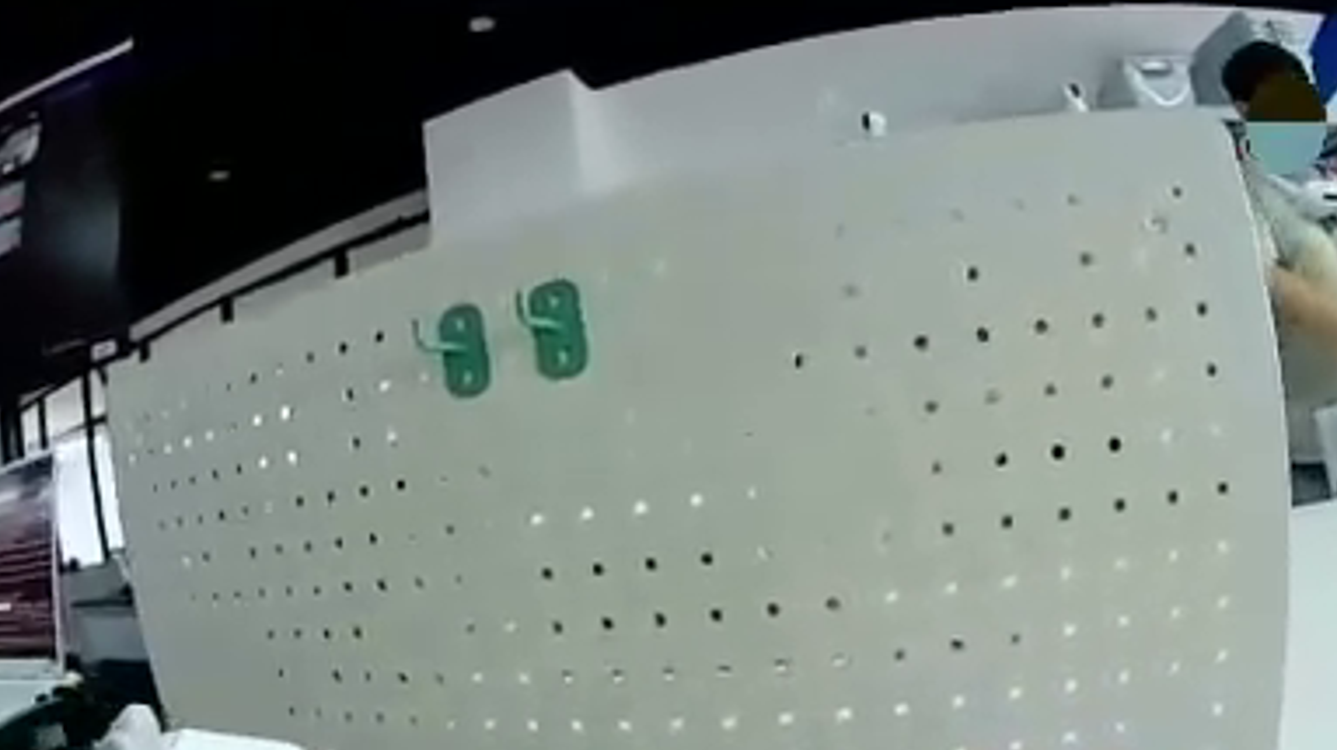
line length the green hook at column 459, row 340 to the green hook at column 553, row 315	51 mm.
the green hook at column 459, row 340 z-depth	342 mm.
